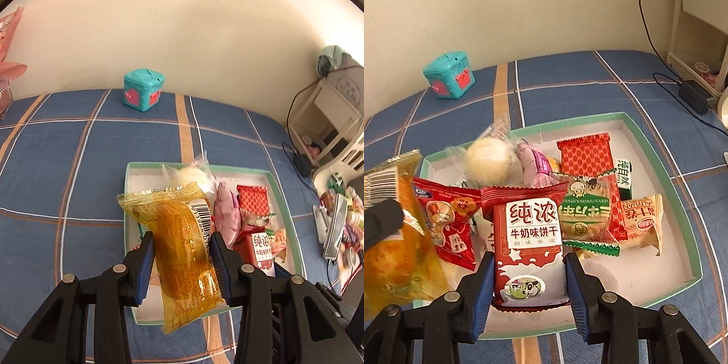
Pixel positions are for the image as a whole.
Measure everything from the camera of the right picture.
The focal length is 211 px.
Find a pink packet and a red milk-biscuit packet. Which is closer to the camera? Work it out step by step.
Pink packet: pixel (534, 166), depth ≈ 20.5 cm
Red milk-biscuit packet: pixel (529, 238), depth ≈ 11.3 cm
Compare the depths: 11.3 < 20.5
Closer: red milk-biscuit packet
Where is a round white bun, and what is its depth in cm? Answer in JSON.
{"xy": [488, 161], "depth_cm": 22.3}
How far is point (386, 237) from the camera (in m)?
0.094
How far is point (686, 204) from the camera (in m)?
0.207
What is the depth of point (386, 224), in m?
0.094
